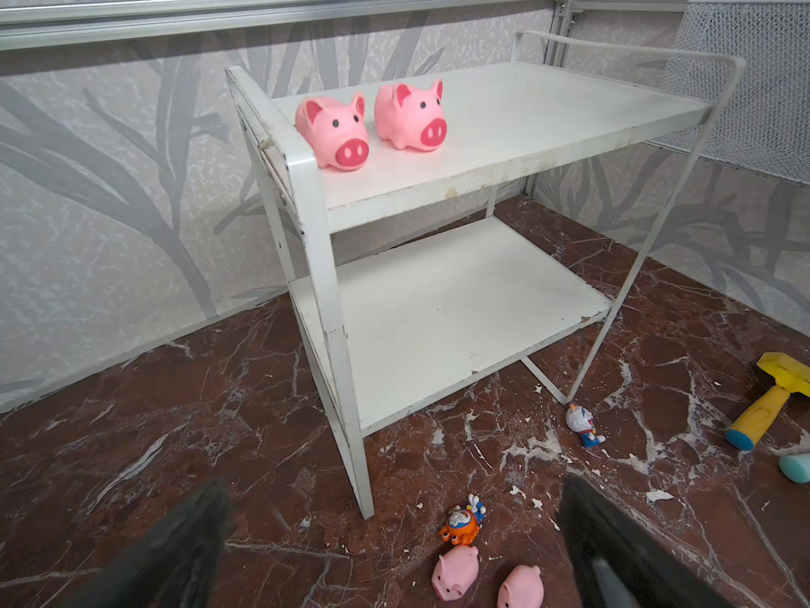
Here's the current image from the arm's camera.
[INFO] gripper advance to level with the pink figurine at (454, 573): 11.3 centimeters
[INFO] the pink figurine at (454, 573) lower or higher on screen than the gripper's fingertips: lower
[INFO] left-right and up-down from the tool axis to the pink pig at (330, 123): left: 2.8 centimeters, up: 8.6 centimeters
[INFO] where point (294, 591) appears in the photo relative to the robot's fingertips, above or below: below
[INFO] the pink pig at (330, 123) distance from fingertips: 14.7 centimeters
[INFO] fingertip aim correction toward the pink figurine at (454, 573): right: 5.8 centimeters, down: 25.8 centimeters
